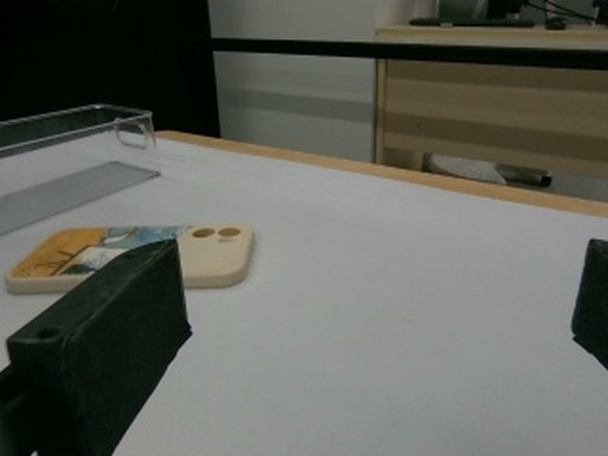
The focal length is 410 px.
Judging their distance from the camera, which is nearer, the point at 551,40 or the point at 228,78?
the point at 551,40

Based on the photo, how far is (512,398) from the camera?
198 millimetres

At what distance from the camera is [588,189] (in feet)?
5.22

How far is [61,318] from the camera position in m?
0.07

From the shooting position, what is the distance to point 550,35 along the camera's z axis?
113.1 cm

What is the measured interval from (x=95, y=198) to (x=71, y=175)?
3.4 cm

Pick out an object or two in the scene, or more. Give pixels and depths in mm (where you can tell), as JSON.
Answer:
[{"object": "phone case", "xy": [213, 259], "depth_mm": 310}, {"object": "clear tray", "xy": [33, 162]}]

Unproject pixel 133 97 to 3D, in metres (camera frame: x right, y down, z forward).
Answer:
(-0.617, -0.477, 1.567)

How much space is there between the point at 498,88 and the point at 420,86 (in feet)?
0.85

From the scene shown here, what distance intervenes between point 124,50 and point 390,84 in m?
0.95

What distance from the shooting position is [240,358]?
0.779 feet

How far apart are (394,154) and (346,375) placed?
155.2 centimetres

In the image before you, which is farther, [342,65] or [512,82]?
[342,65]

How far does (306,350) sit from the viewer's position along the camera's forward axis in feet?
0.78

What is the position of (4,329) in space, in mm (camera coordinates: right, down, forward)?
(-185, 63, 273)

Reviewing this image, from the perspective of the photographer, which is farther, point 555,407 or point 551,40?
point 551,40

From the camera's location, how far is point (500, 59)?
3.159 ft

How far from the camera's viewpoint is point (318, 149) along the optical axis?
170.1cm
